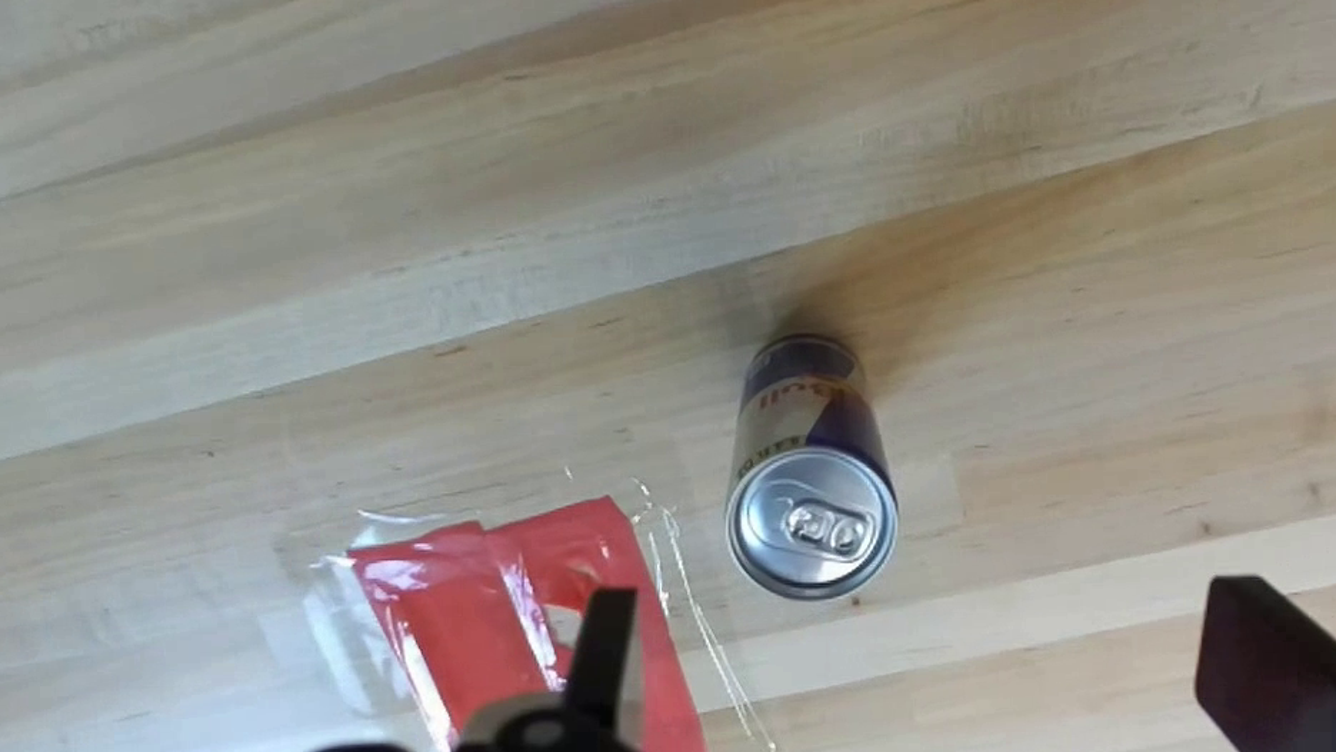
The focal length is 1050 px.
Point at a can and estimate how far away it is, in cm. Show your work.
Pixel: (812, 505)
Opposite edges: (733, 466), (885, 466)
Apparent size = 885 - 733 = 152 px
True size ≈ 4.5 cm
Distance from the camera = focal length · true size / apparent size = 1050 · 4.5 / 152 = 31.1 cm
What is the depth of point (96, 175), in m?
0.419
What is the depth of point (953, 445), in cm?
44.1
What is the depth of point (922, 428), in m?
0.439
